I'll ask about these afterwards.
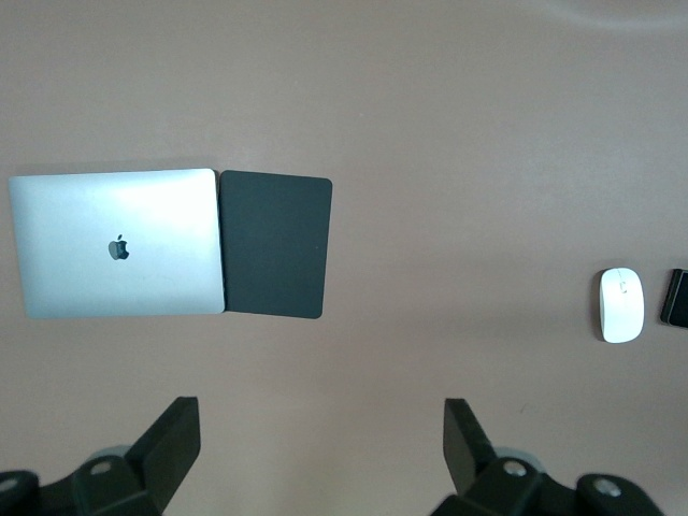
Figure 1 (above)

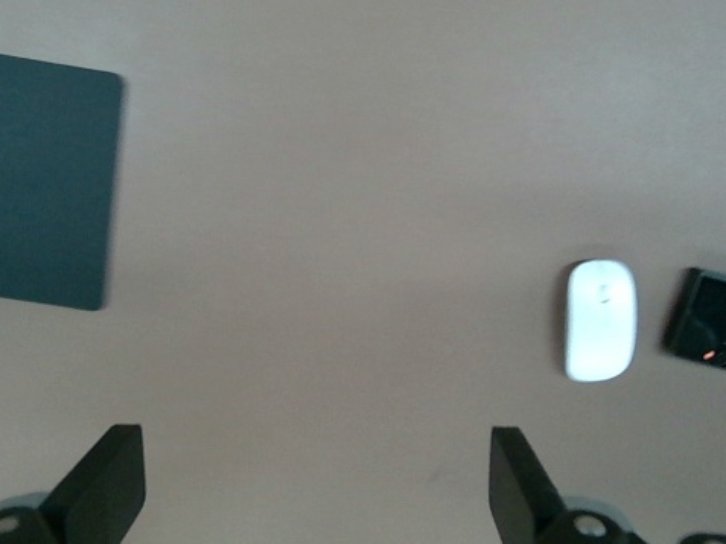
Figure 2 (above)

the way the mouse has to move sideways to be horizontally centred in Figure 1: left.
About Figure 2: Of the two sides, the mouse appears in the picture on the right.
